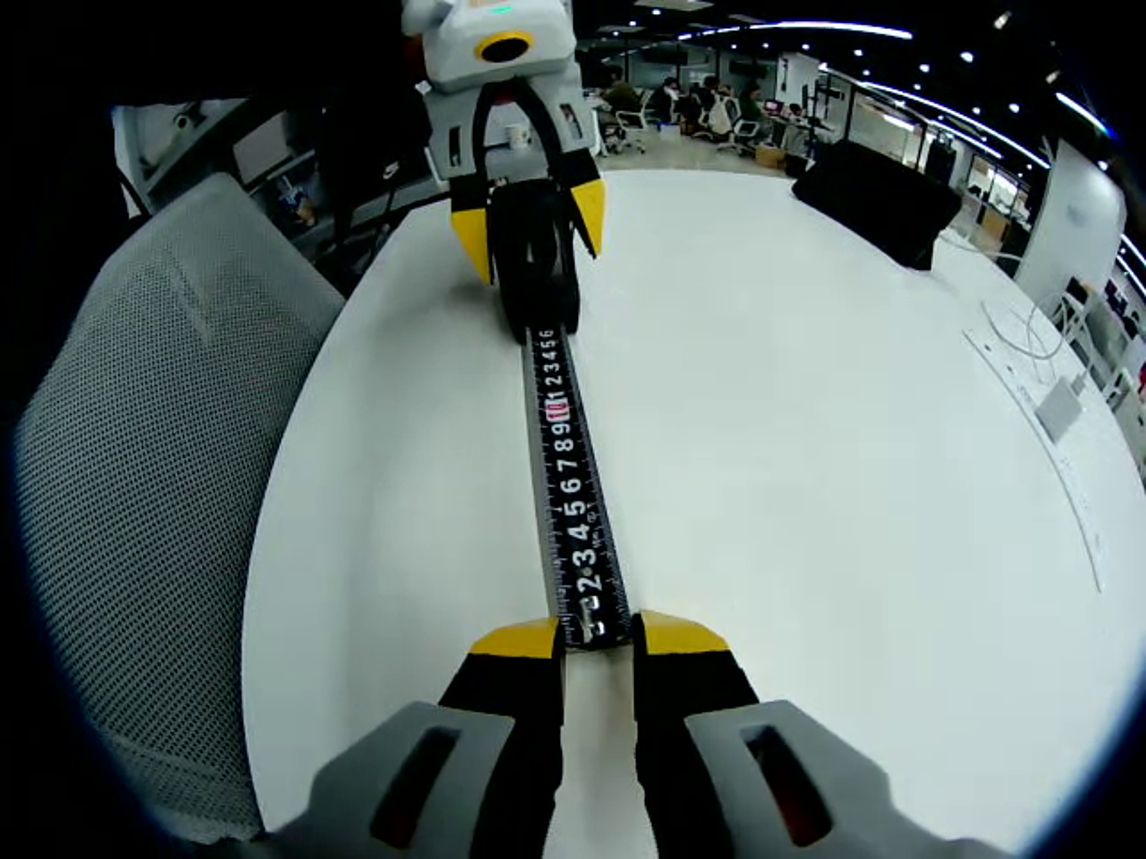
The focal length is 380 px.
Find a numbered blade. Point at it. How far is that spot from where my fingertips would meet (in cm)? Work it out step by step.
Where the fingertips would meet: at (599, 613), depth ≈ 12.5 cm
Numbered blade: at (591, 603), depth ≈ 12.0 cm
Ahead = object depth - fingertip depth = 12.0 - 12.5 = -0.5 cm
Right of the fingertips ≈ -0.3 cm
Down from the fingertips ≈ -0.7 cm
Total distance = sqrt(ahead^2 + right^2 + down^2) = sqrt((-0.5)^2 + (-0.3)^2 + (-0.7)^2) = 0.9 cm
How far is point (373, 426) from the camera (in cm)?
18.9
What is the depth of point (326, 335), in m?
0.28
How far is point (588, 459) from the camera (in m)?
0.16
